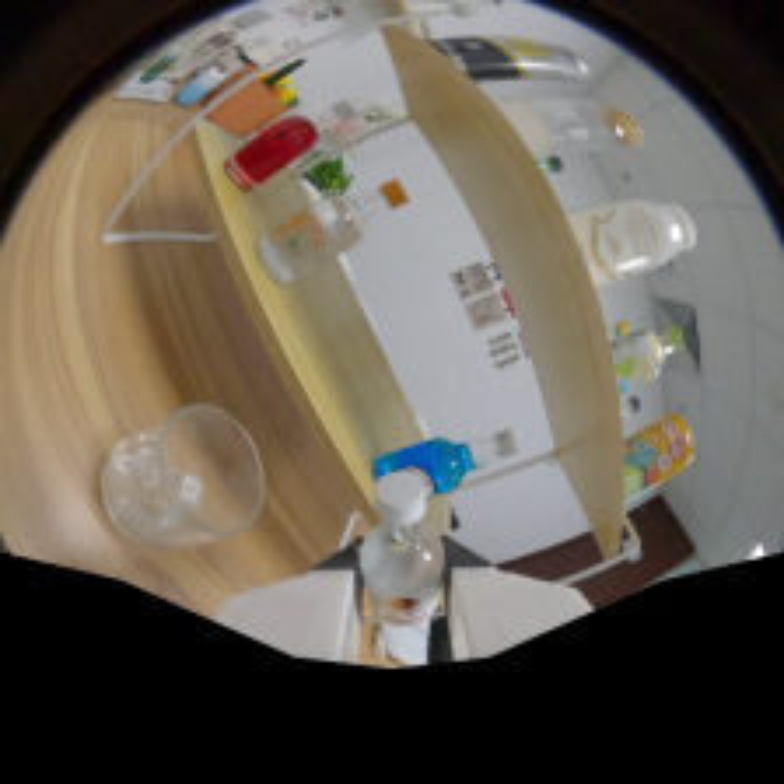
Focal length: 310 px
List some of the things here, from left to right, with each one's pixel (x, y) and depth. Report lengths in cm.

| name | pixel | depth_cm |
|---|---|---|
| clear drinking glass | [197, 477] | 16.4 |
| green plant | [330, 180] | 108.3 |
| blue bottle | [446, 463] | 19.6 |

